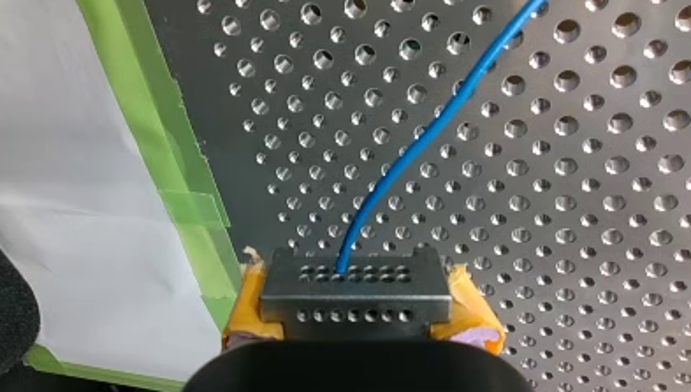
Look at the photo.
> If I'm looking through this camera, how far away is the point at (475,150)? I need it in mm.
Estimated at 244 mm.
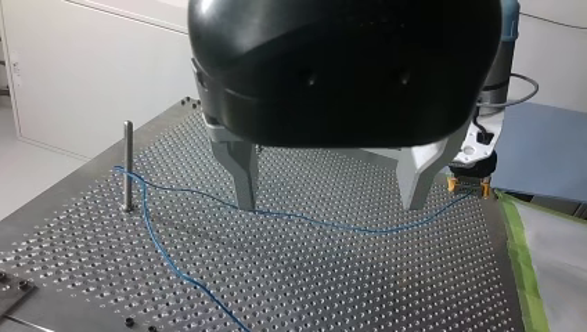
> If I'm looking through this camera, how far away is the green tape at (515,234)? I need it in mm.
Estimated at 880 mm.
